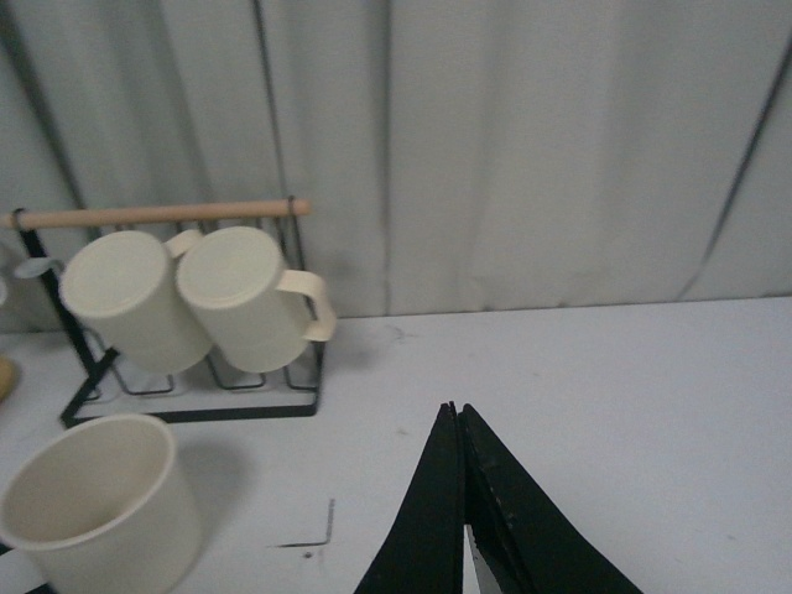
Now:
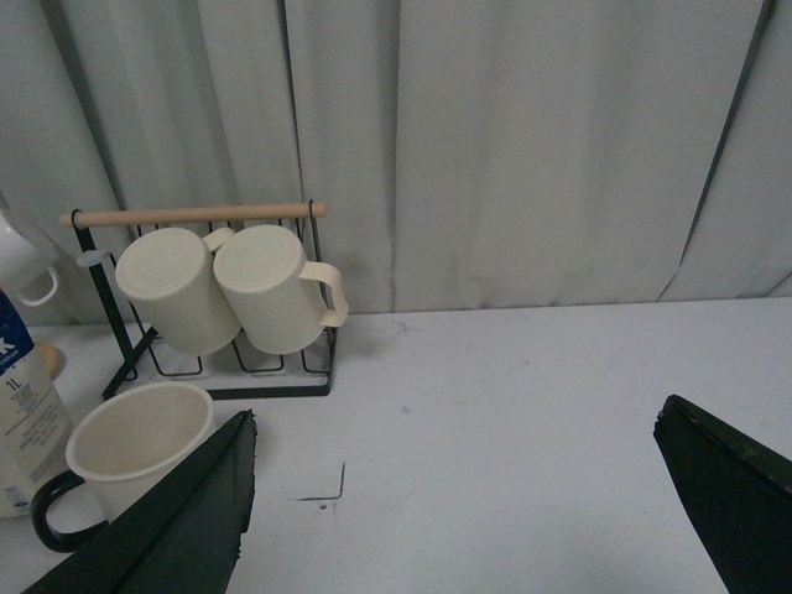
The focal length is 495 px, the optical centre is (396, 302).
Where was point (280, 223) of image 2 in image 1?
[257, 222]
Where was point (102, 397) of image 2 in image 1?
[60, 421]
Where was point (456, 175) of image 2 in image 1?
[457, 165]
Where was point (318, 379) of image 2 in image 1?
[304, 396]
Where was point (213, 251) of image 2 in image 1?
[177, 258]
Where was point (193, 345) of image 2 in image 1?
[160, 364]
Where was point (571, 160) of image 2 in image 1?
[587, 148]
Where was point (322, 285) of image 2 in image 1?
[304, 296]
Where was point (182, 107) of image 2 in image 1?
[140, 88]
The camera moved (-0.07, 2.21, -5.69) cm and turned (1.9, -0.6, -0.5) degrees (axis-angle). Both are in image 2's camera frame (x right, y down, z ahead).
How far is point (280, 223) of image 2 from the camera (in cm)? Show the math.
In image 1: (257, 222)
Lens distortion: small
Without the rotation = (257, 222) rotated by (-1.9, 0.6, 0.5) degrees = (264, 238)
Shift in x = 264 - 280 = -16 px
Pixels from centre = 264 - 396 = -132 px
Depth = (focal length · move right - pixels from centre · move ahead) / shift = (495 · (-0.07) - (-132) · (-5.69)) / (-16) = (-34.65 - 751.08) / (-16) = -785.73 / (-16) = 49.1 cm
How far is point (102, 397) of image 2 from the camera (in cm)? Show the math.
In image 1: (60, 421)
Lens distortion: small
Without the rotation = (60, 421) rotated by (-1.9, 0.6, 0.5) degrees = (64, 435)
Shift in x = 64 - 102 = -38 px
Pixels from centre = 64 - 396 = -332 px
Depth = (focal length · move right - pixels from centre · move ahead) / shift = (495 · (-0.07) - (-332) · (-5.69)) / (-38) = (-34.65 - 1889.08) / (-38) = -1923.73 / (-38) = 50.6 cm
